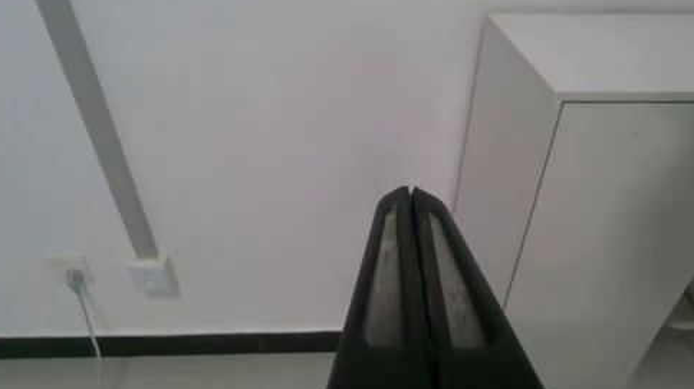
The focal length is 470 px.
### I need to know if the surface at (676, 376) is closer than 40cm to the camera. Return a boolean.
false

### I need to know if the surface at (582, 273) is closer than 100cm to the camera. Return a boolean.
true

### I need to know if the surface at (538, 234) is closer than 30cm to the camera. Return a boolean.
false

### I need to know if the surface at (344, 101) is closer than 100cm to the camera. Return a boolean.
true

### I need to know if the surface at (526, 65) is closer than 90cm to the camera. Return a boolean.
true

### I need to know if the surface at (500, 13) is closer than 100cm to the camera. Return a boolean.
true

